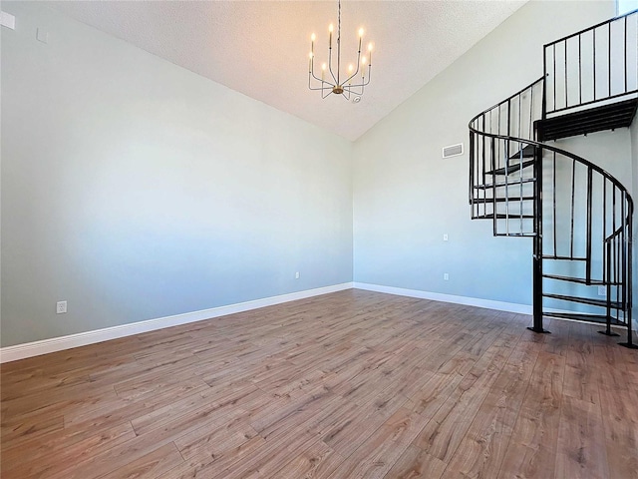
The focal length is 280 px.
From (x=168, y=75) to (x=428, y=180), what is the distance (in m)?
4.30

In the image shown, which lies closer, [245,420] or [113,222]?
[245,420]

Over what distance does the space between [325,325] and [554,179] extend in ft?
12.1

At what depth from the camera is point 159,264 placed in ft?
11.5

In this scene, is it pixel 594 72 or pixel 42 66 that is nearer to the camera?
pixel 42 66

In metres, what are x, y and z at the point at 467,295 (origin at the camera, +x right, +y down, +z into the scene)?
(2.44, 0.93, 4.61)

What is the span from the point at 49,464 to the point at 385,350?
2.42 meters

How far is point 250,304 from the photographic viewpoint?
4.41 metres

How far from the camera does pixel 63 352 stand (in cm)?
280

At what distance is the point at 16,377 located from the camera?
7.54 ft

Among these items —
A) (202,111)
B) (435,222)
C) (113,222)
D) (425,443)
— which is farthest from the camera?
(435,222)

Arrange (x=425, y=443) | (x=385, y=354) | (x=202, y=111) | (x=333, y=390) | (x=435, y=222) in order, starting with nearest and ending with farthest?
(x=425, y=443)
(x=333, y=390)
(x=385, y=354)
(x=202, y=111)
(x=435, y=222)

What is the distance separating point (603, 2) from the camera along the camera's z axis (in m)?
3.49

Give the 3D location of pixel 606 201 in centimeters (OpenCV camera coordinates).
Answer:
(354, -47, 344)

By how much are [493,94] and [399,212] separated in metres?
2.35

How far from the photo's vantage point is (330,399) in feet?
6.32

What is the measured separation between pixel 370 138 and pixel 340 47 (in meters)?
2.26

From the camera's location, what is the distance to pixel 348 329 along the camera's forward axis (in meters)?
3.41

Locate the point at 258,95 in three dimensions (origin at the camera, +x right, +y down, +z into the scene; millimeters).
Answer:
(-949, -2268, 4395)

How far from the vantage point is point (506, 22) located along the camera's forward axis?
421 cm

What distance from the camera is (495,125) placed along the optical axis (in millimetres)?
4352

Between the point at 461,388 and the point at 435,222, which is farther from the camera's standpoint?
the point at 435,222

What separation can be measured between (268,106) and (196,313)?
136 inches
